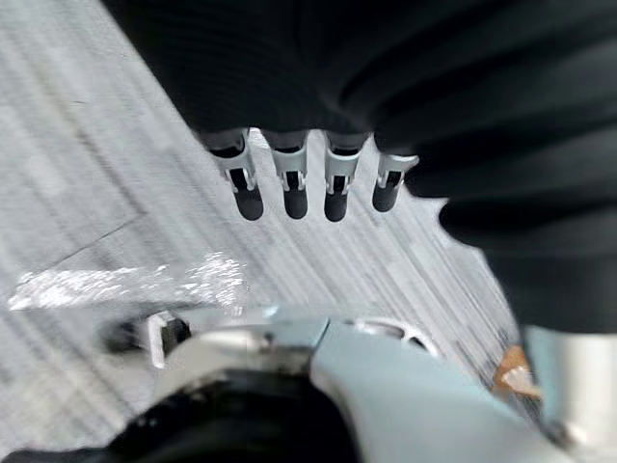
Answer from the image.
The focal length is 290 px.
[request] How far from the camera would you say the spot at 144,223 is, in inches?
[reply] 21.5 inches
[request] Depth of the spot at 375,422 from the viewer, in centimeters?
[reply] 9.3 centimeters
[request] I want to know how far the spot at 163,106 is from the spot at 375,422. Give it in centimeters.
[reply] 67.8 centimeters
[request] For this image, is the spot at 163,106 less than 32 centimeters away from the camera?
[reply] No
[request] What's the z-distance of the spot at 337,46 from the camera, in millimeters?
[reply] 55 millimeters
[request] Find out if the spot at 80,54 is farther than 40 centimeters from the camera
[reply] Yes
